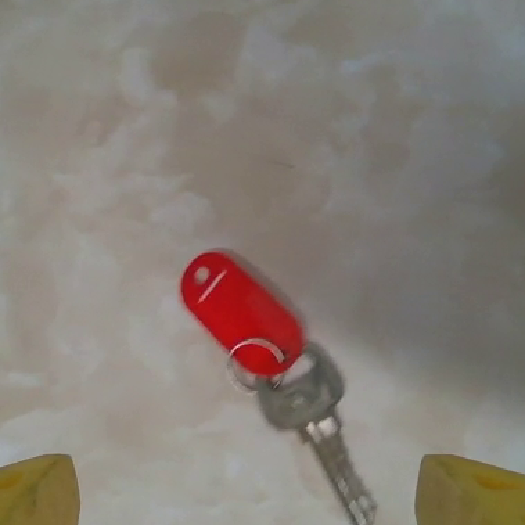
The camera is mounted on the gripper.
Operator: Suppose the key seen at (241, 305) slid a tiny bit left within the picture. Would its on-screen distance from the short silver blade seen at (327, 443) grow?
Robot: yes
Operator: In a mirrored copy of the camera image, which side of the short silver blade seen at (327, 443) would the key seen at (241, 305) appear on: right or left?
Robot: right
